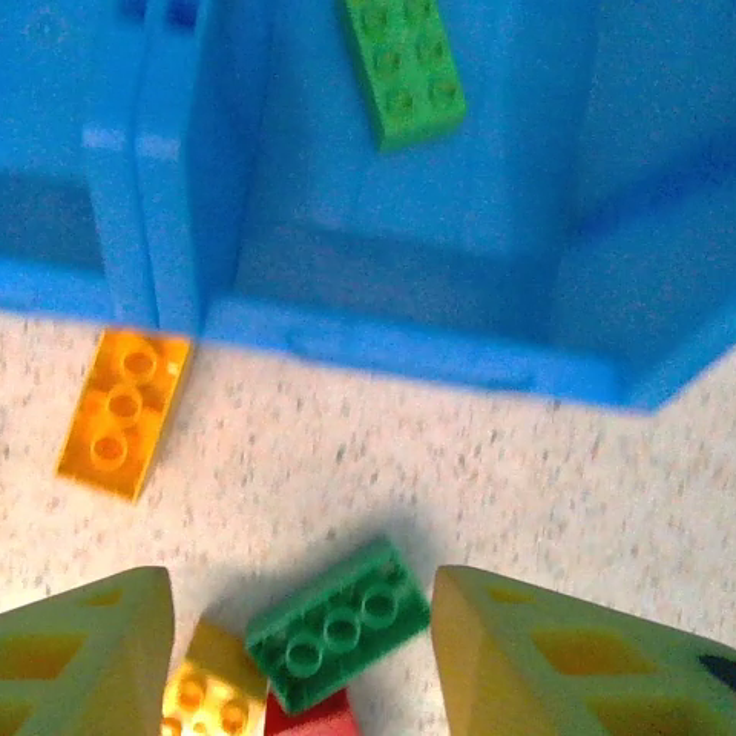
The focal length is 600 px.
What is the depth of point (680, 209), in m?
0.169
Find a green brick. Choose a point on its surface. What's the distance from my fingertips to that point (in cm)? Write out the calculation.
Where the fingertips would meet: at (302, 597), depth ≈ 9.3 cm
Green brick: at (341, 624), depth ≈ 21.9 cm
Forward = object depth − fingertip depth = 21.9 − 9.3 = 12.6 cm
Right of the fingertips ≈ 1.6 cm
Down from the fingertips ≈ 5.7 cm
Straight-line distance = √(forward² + right² + down²) = √(12.6² + 1.6² + 5.7²) = 13.9 cm
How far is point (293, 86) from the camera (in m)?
0.233
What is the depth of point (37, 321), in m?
0.236
